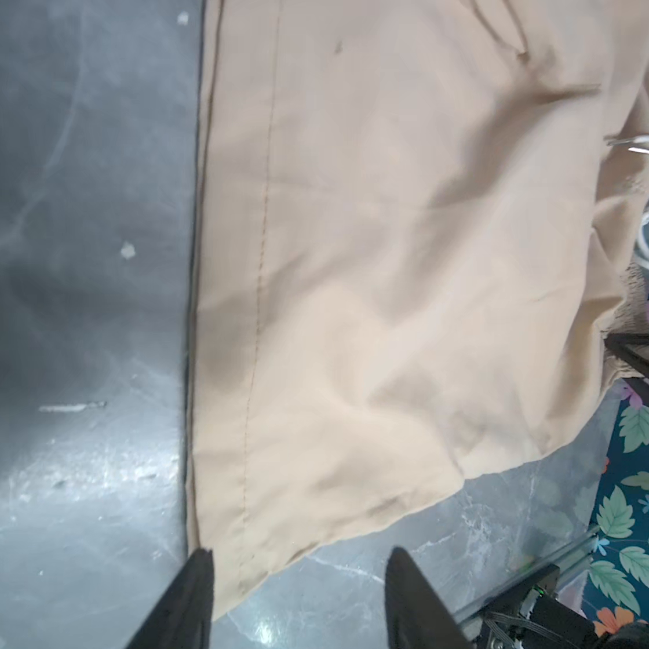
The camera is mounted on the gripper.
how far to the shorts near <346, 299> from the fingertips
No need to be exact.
Close to 11 cm.
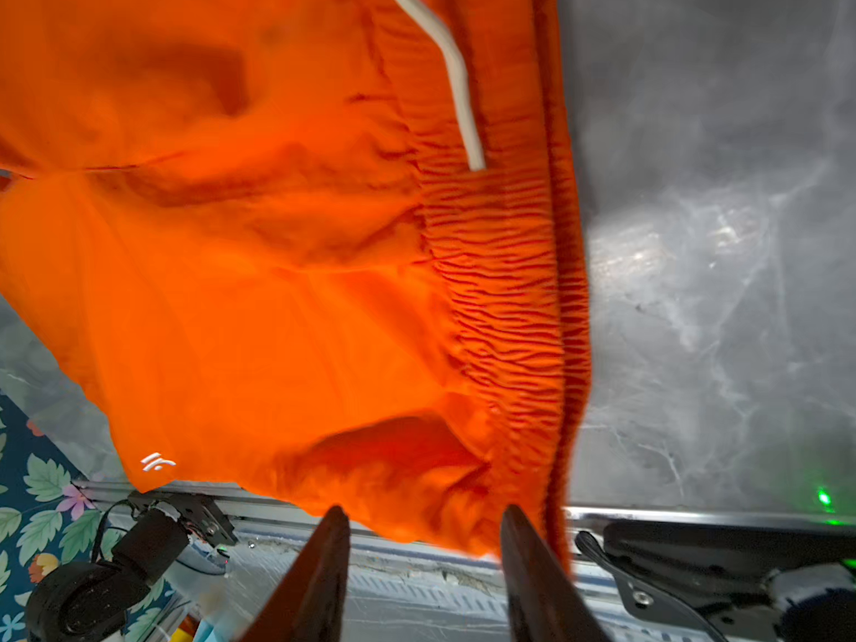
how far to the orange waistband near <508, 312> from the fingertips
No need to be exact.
Close to 7 cm.
